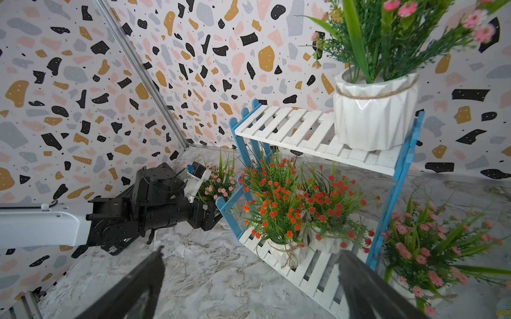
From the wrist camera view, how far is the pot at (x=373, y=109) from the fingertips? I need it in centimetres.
19.8cm

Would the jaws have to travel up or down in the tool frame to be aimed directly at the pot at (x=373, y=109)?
up

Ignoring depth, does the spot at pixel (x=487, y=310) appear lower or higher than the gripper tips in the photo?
lower

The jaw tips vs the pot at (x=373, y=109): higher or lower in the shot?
lower

